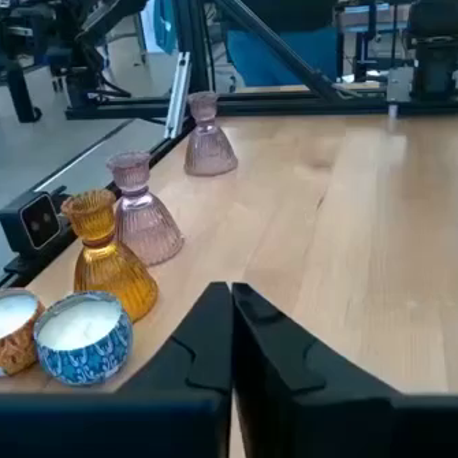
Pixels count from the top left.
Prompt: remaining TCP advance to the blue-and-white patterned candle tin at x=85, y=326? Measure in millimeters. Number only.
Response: 150

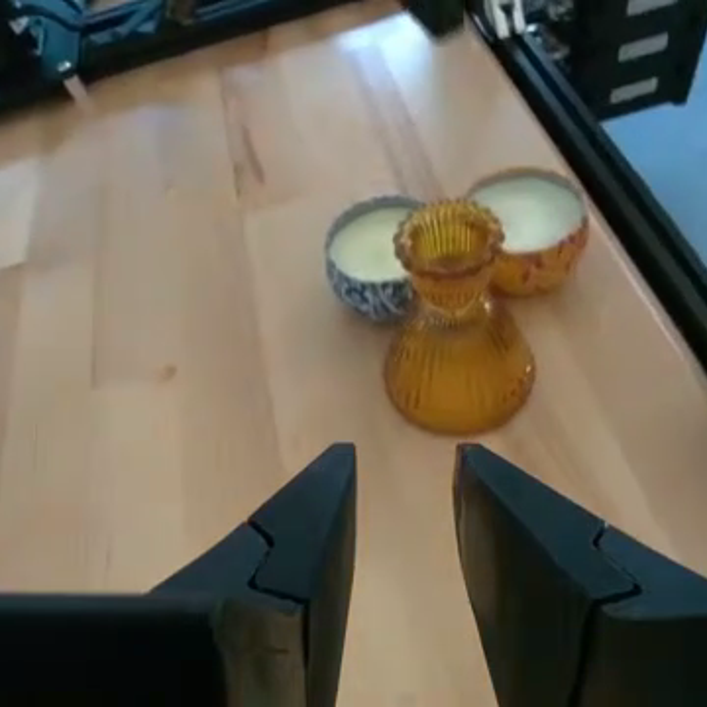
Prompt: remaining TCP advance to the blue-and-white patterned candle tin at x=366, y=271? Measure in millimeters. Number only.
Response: 205

